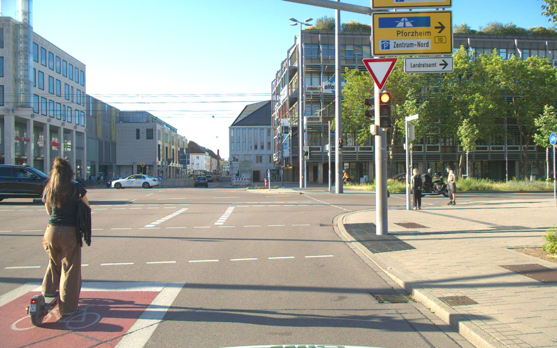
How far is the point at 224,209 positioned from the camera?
18.9m

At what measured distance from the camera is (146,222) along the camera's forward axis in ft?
45.2

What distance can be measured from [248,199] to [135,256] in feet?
53.6

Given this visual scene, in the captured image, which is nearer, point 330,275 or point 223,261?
point 330,275

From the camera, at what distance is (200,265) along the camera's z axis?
762 cm

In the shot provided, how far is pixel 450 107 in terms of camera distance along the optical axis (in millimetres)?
56521

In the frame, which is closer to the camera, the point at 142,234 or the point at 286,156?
the point at 142,234

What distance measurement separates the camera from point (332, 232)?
38.4ft

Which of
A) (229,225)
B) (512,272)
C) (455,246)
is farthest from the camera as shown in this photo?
(229,225)

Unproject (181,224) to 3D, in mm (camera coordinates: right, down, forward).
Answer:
(-2893, 1442, 13376)

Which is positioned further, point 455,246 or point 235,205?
point 235,205

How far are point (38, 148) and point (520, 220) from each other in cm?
7628

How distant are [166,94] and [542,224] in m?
26.7

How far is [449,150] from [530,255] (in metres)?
64.8

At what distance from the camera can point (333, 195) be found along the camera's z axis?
1051 inches

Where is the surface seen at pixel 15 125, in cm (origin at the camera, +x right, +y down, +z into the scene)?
(-3476, -572, 6084)

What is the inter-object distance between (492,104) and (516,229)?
47.5 m

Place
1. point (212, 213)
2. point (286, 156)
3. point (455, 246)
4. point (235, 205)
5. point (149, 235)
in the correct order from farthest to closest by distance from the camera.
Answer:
1. point (286, 156)
2. point (235, 205)
3. point (212, 213)
4. point (149, 235)
5. point (455, 246)

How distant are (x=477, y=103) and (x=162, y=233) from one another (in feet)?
176

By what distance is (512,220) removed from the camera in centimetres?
1348

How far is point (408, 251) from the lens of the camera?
8.77m

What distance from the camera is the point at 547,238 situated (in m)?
8.27

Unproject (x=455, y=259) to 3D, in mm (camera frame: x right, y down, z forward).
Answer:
(2896, 1417, 7867)
